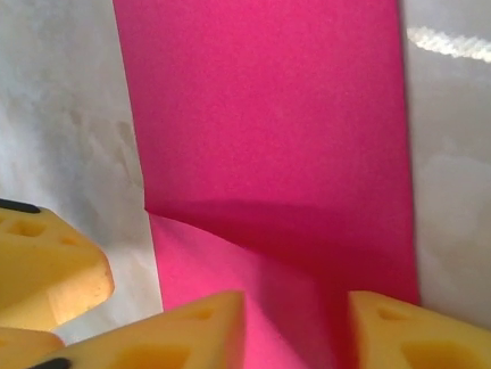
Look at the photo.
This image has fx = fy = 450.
The lifted paper near (261, 35) closer than 5.7 in to the fingertips?
Answer:
Yes
